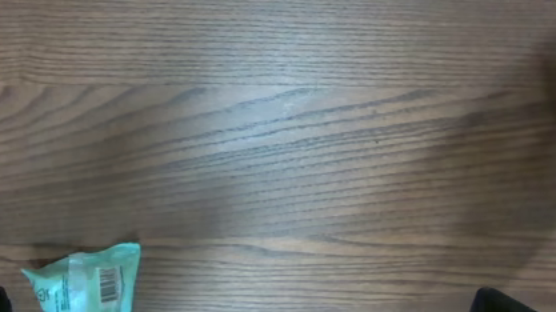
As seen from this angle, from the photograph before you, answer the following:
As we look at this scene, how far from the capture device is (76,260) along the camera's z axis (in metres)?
0.31

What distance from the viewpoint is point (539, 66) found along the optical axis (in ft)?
1.27

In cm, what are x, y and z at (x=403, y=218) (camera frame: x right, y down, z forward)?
(10.3, 5.2, 37.1)

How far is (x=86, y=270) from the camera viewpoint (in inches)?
11.83

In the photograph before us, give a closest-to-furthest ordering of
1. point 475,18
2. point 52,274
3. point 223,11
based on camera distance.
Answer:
point 52,274, point 223,11, point 475,18

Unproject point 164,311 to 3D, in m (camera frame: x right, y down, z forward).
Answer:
(-0.091, 0.124, 0.337)

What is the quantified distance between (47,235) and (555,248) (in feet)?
1.40

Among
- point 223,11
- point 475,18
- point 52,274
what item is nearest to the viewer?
point 52,274

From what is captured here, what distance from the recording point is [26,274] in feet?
0.97

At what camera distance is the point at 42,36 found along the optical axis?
0.31 m

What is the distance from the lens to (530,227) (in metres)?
0.39

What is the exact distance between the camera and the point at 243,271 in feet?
1.14

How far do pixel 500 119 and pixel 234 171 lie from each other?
0.23 m

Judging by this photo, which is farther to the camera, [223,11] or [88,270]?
[223,11]

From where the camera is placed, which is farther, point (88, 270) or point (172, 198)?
point (172, 198)

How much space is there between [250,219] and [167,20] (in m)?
0.17

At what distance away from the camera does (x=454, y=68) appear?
1.226ft

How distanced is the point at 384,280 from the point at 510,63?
0.690 ft

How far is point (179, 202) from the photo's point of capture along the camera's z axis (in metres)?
0.34

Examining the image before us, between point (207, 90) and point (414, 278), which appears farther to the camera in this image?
point (414, 278)

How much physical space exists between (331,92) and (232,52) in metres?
0.09

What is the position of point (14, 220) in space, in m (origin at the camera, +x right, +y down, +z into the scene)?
(-0.203, 0.050, 0.312)

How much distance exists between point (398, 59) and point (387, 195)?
0.11 m
